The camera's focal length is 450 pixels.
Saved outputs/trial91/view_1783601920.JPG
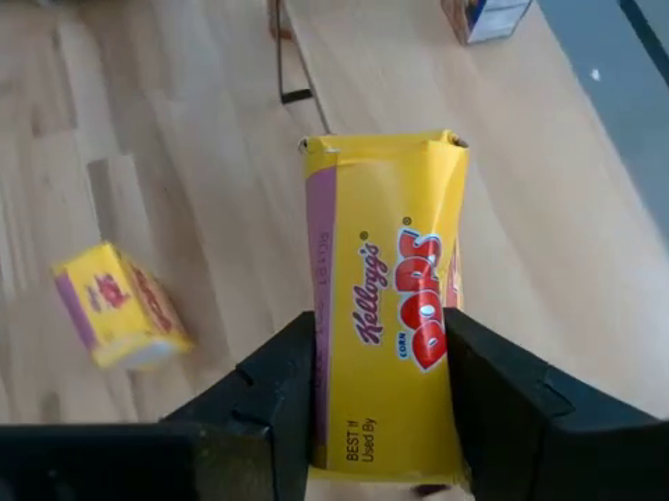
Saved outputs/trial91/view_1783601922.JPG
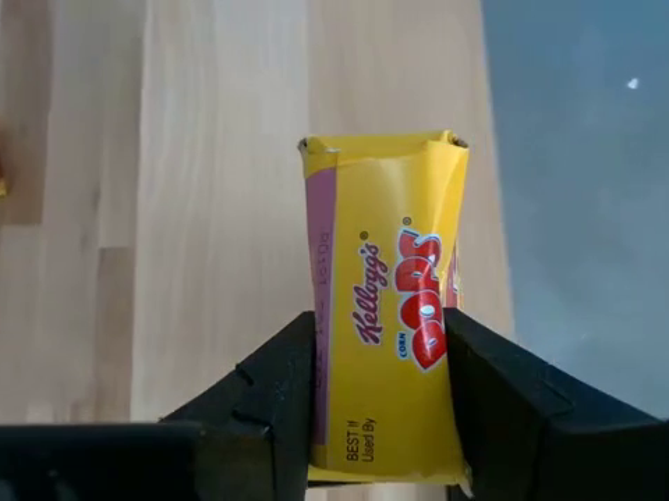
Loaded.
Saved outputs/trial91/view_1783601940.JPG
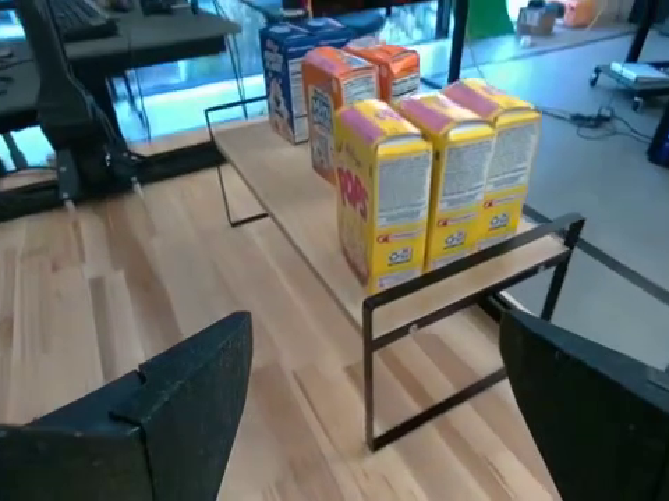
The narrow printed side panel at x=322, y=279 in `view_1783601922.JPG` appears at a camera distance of 8.8 cm.
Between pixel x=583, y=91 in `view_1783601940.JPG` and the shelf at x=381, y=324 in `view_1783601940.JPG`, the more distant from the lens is pixel x=583, y=91 in `view_1783601940.JPG`.
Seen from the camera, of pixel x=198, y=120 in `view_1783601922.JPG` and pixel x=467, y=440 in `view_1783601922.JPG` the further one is pixel x=198, y=120 in `view_1783601922.JPG`.
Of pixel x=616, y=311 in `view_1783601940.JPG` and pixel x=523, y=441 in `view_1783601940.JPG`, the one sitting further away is pixel x=616, y=311 in `view_1783601940.JPG`.
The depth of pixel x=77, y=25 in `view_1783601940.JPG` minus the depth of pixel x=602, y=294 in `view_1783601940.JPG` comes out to -70.4 cm.
